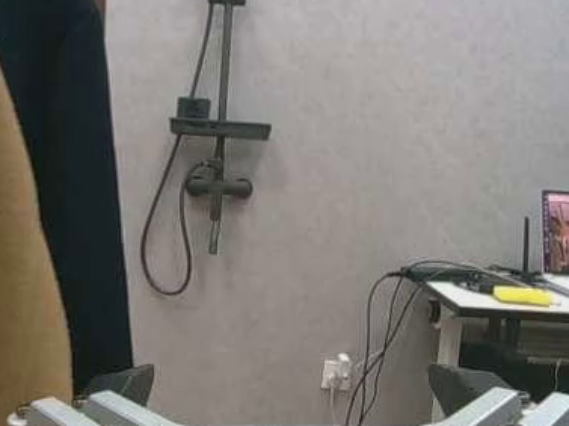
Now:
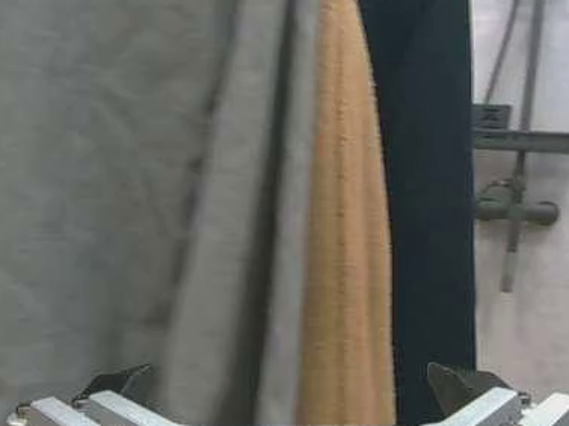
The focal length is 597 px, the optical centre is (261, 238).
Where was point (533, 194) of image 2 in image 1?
[231, 172]
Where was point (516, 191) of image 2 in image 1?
[217, 170]
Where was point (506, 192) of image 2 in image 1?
[210, 171]
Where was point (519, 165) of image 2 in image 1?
[219, 148]
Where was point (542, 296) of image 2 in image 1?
[243, 257]
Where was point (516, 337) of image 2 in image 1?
[226, 292]
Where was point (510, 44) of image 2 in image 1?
[208, 47]
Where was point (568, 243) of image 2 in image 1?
[260, 212]
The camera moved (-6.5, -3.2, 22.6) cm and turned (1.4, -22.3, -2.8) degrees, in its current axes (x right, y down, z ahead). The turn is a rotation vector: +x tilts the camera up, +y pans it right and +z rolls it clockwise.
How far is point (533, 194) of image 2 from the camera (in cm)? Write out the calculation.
In image 1: (231, 172)
Lens distortion: small
Corrected for the turn = (231, 172) rotated by (-1.4, 22.3, 2.8) degrees = (474, 188)
Parallax in x = 474 − 533 = -59 px
Pixels from centre = 474 − 261 = 213 px
Depth = (focal length × move right − pixels from centre × move ahead) / parallax = (597 × (-6.5) − 213 × 22.6) / (-59) = (-3880.5 − 4813.8) / (-59) = -8694.3 / (-59) = 147.4 cm
